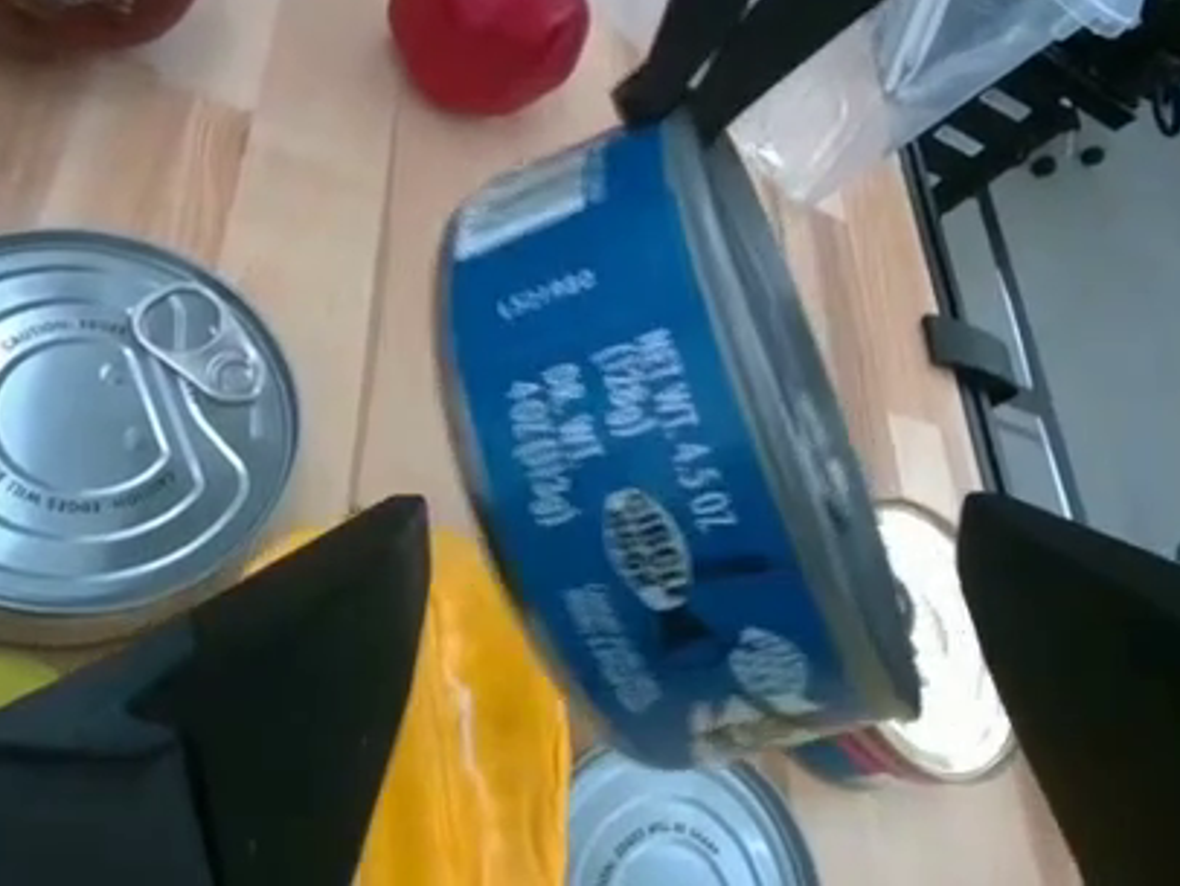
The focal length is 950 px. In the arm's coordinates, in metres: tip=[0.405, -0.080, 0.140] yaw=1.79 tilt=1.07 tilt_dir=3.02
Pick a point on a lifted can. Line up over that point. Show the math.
Lifted can: pixel (661, 469)
Spot straight below the gripper: (709, 537)
Error right in the image: about -0.017 m
Error up in the image: about -0.004 m
Image right, in the arm's axes = (cos(yaw), sin(yaw)) = (cos(1.79), sin(1.79)) = (-0.217, 0.976)
Image up, in the arm's axes = (-sin(yaw), cos(yaw)) = (-0.976, -0.217)
Move = error right * image right + error up * image up = -0.017 * (-0.217, 0.976) + (-0.004) * (-0.976, -0.217) = (0.008, -0.016) m
Goal = tip + move = (0.405, -0.080) + (0.008, -0.016) = (0.413, -0.096) m
Length of the move = sqrt(0.008^2 + (-0.016)^2) = 0.018 m
Lined up before the move (within 0.02 m)? 0.018 < 0.02, so yes
